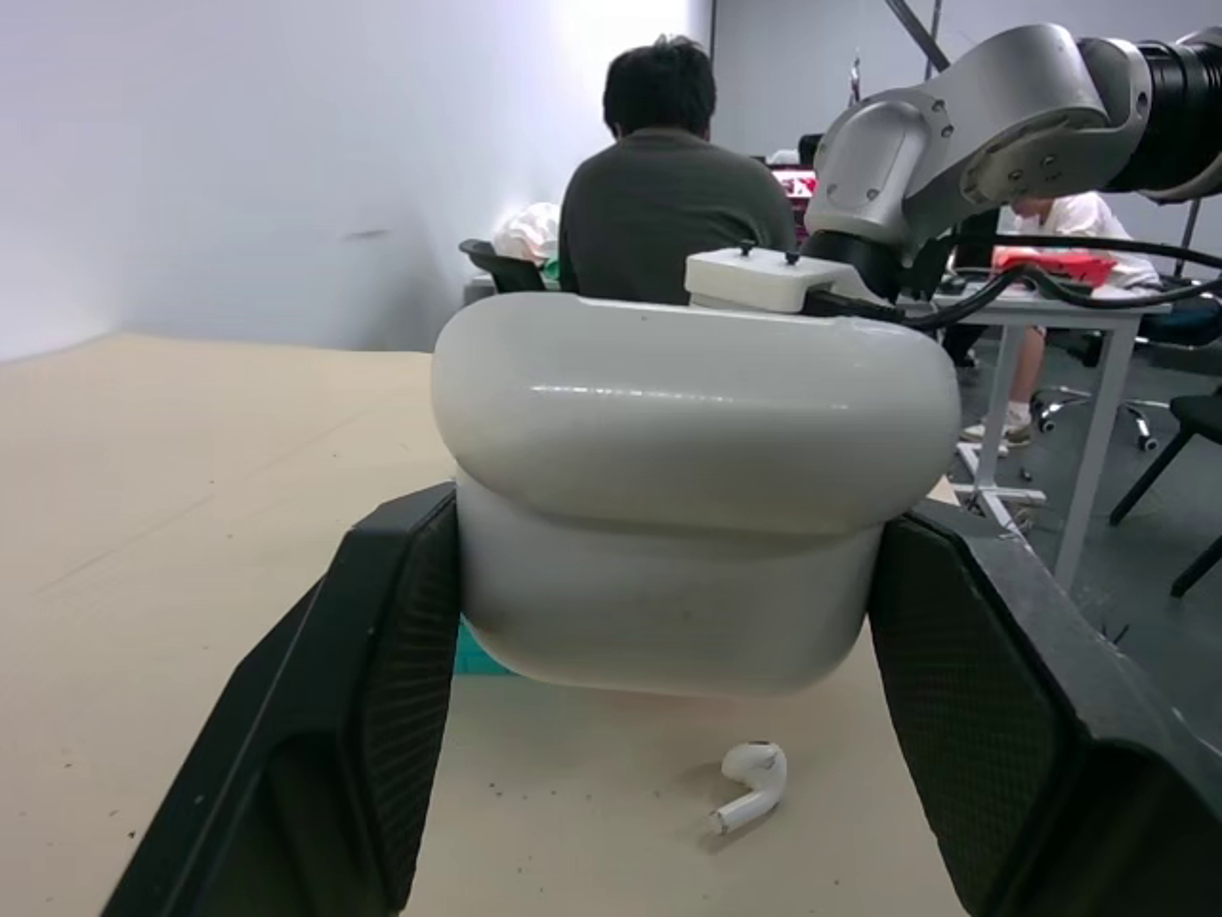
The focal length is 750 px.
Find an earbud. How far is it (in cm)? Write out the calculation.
Position in the image: (757, 763)
Edge pixels: (743, 825), (760, 742)
Size in pixels = sqrt((760 - 743)**2 + (825 - 742)**2) = 85 px
True size ~ 2.5 cm
Distance = focal length * true size / size in pixels = 750 * 2.5 / 85 = 22.1 cm
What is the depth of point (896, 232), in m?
0.300
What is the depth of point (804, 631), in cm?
8.7
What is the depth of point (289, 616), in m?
0.067
